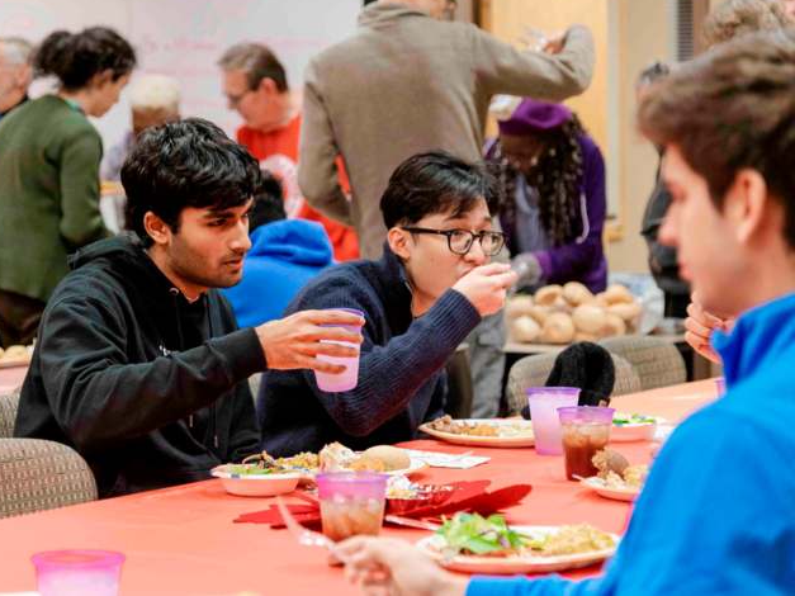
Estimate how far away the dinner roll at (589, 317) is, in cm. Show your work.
Edges: (572, 316), (606, 316)
True span ≈ 11.3 cm
Span in pixels = 606 − 572 = 34 px
Focal length ≈ 1530 px
Depth = focal length × true span / span in pixels = 1530 × 11.3 / 34 = 508.5 cm
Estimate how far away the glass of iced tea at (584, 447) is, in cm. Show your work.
Edges: (579, 405), (579, 480)
True span ≈ 11.4 cm
Span in pixels = 480 − 405 = 75 px
Depth = focal length × true span / span in pixels = 1530 × 11.4 / 75 = 232.6 cm
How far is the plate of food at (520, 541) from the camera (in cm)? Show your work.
Edges: (421, 539), (609, 557)
True span ≈ 21.3 cm
Span in pixels = √((609 − 421)² + (557 − 539)²) = 189 px
Depth = focal length × true span / span in pixels = 1530 × 21.3 / 189 = 172.4 cm
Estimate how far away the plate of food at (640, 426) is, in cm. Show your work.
Edges: (613, 415), (664, 421)
True span ≈ 9.3 cm
Span in pixels = √((664 − 613)² + (421 − 415)²) = 51 px
Depth = focal length × true span / span in pixels = 1530 × 9.3 / 51 = 279.0 cm
